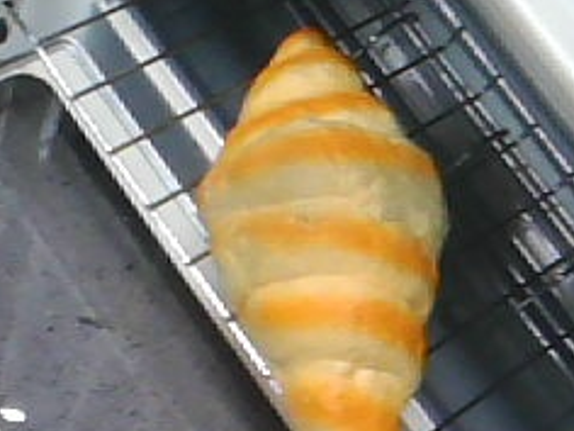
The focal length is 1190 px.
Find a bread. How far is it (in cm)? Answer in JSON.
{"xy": [334, 271], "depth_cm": 35.6}
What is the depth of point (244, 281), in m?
0.372
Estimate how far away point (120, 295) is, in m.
0.461
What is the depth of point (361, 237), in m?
0.357
